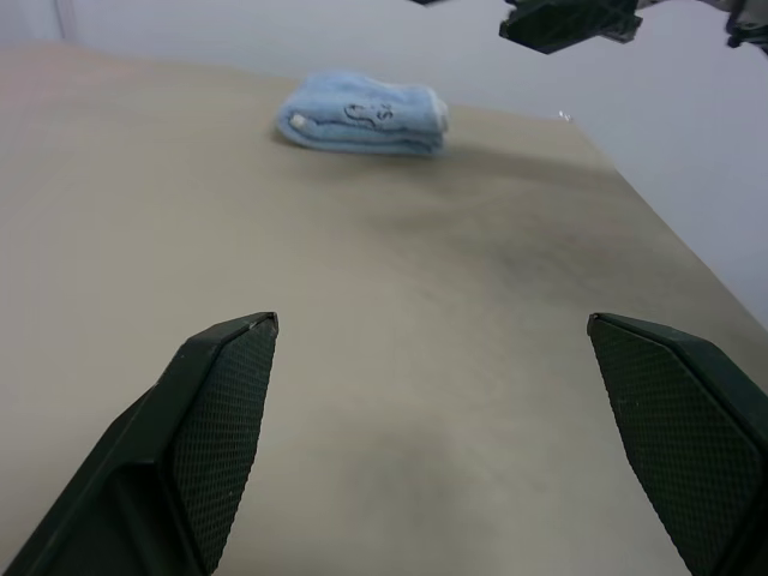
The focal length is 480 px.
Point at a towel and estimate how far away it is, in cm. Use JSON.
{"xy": [340, 111], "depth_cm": 41.4}
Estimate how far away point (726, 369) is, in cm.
7.0
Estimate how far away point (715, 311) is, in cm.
29.5
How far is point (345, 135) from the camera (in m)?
0.424
